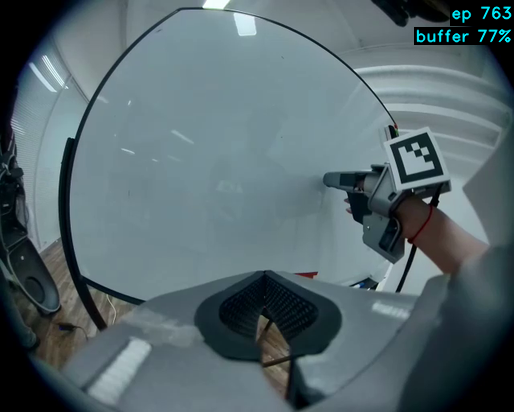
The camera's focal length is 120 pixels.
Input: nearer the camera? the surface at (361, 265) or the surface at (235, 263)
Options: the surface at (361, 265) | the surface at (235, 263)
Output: the surface at (235, 263)
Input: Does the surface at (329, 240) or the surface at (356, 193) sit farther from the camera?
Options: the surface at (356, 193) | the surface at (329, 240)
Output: the surface at (329, 240)
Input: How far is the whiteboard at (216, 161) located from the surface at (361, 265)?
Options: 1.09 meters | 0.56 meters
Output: 0.56 meters
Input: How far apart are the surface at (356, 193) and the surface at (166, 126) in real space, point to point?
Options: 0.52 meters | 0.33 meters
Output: 0.33 meters
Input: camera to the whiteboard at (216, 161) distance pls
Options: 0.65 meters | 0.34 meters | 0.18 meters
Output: 0.18 meters
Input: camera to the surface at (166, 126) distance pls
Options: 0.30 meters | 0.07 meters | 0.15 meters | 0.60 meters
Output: 0.15 meters
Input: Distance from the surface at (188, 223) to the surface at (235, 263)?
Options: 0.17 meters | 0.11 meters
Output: 0.11 meters
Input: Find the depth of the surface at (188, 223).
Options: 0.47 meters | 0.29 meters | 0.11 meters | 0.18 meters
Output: 0.18 meters
